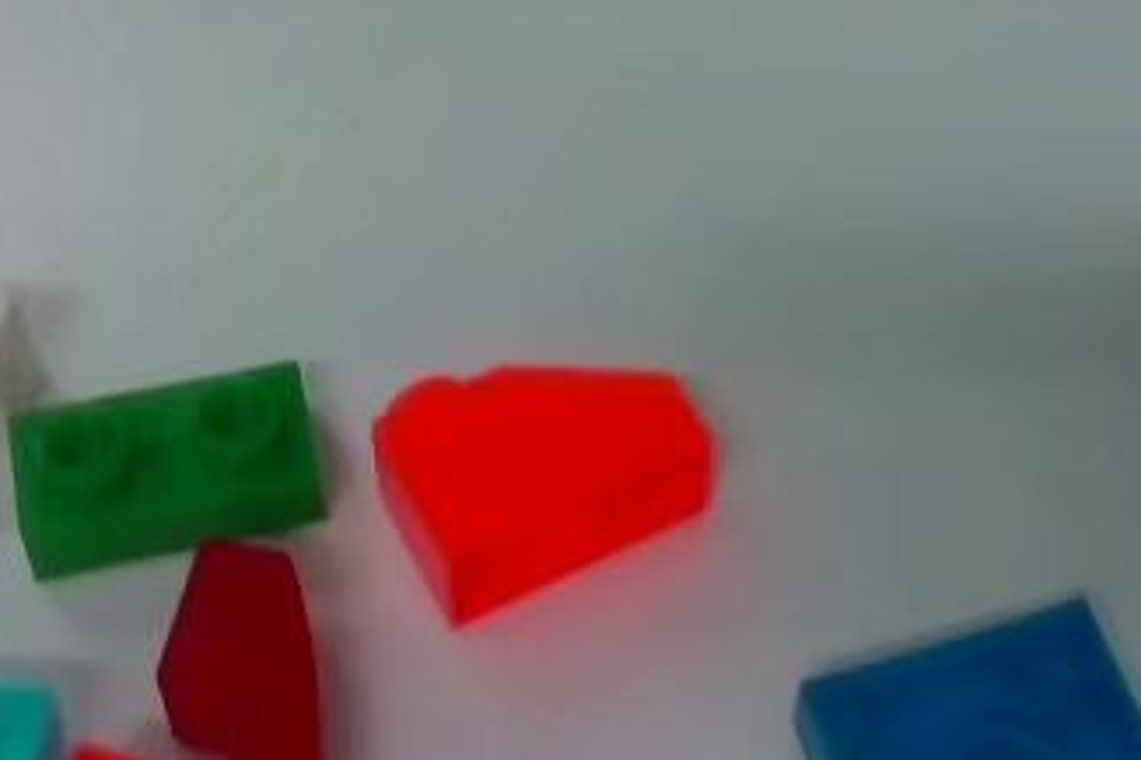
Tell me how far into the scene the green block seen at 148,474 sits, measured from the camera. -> approximately 22.0 cm
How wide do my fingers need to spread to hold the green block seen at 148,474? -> approximately 1.7 cm
